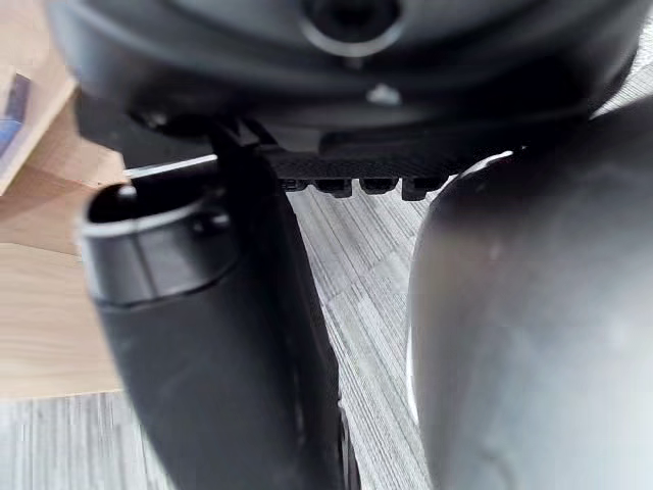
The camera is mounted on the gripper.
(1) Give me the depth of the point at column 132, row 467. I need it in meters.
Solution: 0.689
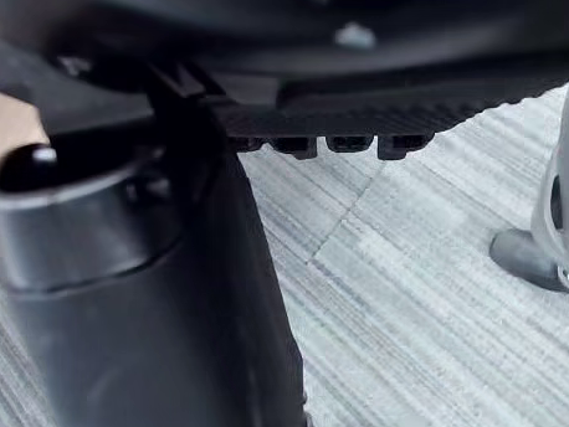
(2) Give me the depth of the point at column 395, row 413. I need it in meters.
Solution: 0.457
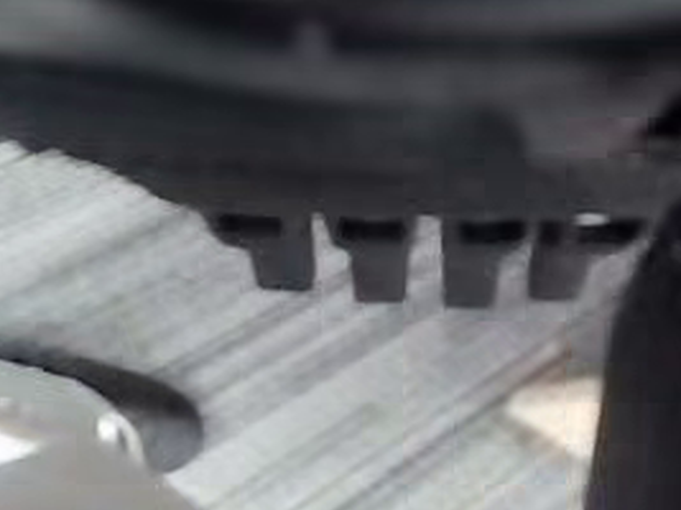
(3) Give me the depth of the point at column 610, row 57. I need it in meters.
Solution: 0.049
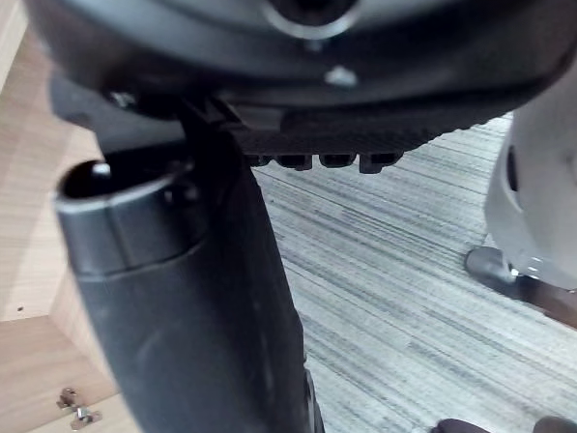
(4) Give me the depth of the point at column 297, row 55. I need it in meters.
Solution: 0.042
